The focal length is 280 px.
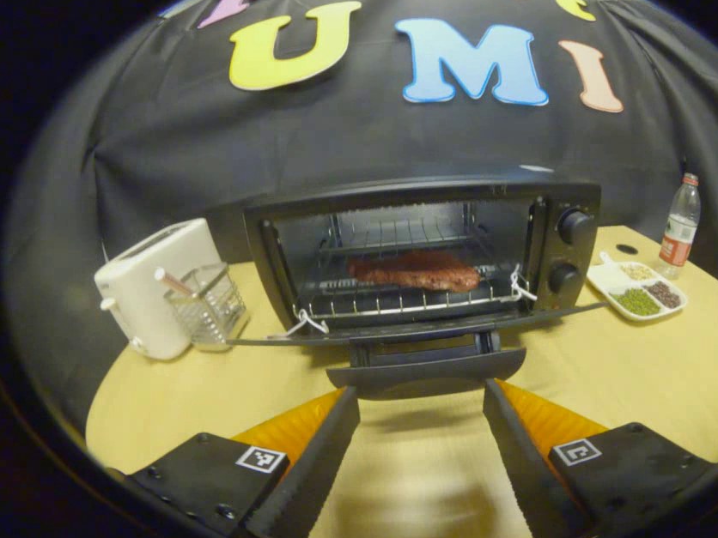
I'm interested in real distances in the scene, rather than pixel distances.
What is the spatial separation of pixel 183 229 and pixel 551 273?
526mm

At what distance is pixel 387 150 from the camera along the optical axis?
1.785ft

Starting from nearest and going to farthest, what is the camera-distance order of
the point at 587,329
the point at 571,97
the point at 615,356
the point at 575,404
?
1. the point at 575,404
2. the point at 615,356
3. the point at 587,329
4. the point at 571,97

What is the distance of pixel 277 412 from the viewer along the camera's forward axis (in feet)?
0.81

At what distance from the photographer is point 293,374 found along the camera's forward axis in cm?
29.9

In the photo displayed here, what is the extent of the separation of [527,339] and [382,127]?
0.54 meters

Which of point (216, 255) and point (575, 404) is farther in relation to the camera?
point (216, 255)

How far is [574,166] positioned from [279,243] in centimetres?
70.8

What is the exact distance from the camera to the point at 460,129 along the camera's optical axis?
507 mm

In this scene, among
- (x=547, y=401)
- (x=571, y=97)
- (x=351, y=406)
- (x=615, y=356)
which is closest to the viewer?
(x=547, y=401)

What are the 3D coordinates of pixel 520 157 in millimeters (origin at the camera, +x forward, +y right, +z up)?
(512, 367, 303)

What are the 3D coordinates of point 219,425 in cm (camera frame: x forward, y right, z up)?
(23.1, -16.9, -19.4)

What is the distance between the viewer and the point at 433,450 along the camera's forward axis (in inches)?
6.91

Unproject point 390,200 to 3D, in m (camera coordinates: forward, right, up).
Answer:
(0.225, 0.025, 0.066)

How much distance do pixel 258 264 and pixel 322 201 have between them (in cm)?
9.7

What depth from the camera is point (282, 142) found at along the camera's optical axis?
21.24 inches

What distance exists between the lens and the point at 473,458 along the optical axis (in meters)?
0.16

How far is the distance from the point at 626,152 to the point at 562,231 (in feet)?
2.26

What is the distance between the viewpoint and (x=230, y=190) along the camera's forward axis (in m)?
0.58

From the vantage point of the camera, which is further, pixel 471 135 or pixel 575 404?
pixel 471 135

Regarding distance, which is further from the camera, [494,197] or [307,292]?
[307,292]

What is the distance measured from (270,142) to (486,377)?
2.057 ft

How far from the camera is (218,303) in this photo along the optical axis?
1.172ft
